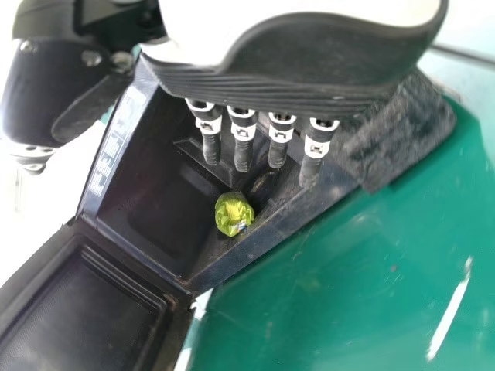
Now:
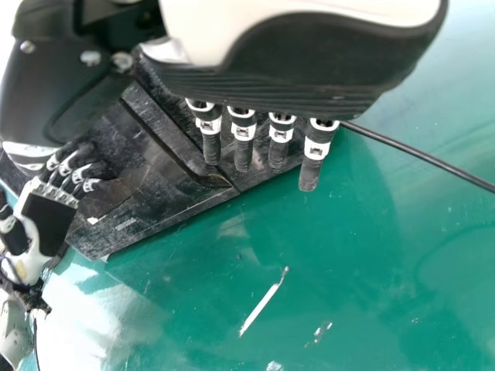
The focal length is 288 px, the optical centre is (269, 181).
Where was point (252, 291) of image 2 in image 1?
[430, 300]
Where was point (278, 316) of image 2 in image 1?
[479, 319]
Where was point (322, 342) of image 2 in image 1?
out of view
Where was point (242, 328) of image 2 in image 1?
[431, 349]
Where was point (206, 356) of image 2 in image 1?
out of view
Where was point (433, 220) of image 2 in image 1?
out of view
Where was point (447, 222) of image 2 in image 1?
out of view
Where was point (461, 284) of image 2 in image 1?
out of view
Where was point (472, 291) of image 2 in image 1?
out of view
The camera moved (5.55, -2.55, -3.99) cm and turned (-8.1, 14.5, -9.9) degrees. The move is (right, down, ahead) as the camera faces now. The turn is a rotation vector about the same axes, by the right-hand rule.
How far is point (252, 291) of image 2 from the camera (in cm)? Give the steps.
Same point in image 1: (430, 300)
Lens distortion: too large to triangulate
Depth by eye ≈ 21.4 cm
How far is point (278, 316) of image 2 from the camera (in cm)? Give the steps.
Same point in image 1: (479, 319)
Lens distortion: too large to triangulate
Depth by eye ≈ 18.5 cm
